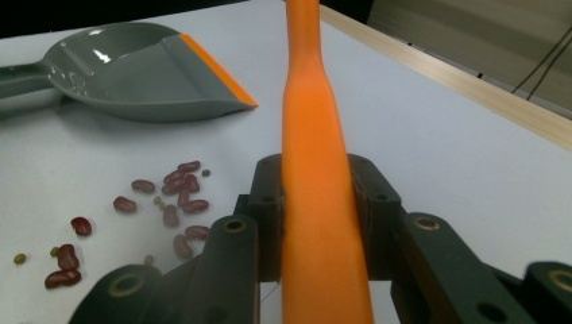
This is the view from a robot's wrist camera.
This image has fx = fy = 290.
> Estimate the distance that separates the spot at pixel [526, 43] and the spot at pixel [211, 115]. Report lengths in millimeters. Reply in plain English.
Between the spot at pixel [526, 43] and the spot at pixel [211, 115], the distance is 1296 mm.
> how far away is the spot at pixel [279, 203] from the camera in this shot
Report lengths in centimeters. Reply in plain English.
The spot at pixel [279, 203] lies at roughly 7.6 cm from the camera.
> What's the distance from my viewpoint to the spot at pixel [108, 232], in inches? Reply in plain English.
The distance between the lens and the spot at pixel [108, 232] is 6.9 in.
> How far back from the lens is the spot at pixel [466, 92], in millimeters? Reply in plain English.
From the lens, the spot at pixel [466, 92] is about 353 mm away.
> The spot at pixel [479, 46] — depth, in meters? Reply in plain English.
Relative to the camera, the spot at pixel [479, 46] sits at a depth of 1.174 m.
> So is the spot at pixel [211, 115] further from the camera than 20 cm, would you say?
yes
